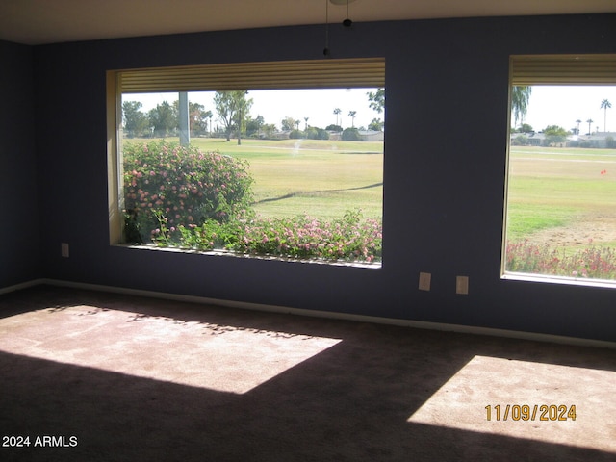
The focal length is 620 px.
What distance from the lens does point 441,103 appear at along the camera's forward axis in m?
4.49

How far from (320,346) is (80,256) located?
2.82 m

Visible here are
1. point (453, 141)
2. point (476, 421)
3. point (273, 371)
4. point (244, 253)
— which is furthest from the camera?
point (244, 253)

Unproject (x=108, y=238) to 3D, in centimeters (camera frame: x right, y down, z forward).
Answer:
(-184, 7, 570)

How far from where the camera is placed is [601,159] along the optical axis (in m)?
4.28

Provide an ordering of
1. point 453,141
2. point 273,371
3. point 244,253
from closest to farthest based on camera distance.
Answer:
point 273,371 → point 453,141 → point 244,253

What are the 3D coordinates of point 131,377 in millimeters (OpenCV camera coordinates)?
(-1032, 857, 3617)

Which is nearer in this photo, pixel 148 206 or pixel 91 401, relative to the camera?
pixel 91 401

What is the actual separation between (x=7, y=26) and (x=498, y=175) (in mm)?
3919

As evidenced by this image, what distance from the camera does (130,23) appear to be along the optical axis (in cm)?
475

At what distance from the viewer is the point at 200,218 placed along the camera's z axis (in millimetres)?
5508

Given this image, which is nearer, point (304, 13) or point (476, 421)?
point (476, 421)

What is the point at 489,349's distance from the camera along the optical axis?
4.16 metres

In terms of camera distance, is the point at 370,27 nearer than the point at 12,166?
Yes

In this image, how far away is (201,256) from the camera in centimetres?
532

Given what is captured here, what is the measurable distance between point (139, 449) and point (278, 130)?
305 cm

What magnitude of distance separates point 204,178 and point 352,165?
4.54 ft

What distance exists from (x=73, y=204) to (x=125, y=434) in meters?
3.41

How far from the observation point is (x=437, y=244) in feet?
15.0

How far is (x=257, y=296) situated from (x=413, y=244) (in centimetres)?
138

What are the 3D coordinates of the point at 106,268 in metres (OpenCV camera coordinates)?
(-1.86, 0.34, 5.73)

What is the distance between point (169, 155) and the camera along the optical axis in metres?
5.60

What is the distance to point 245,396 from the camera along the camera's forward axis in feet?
11.1
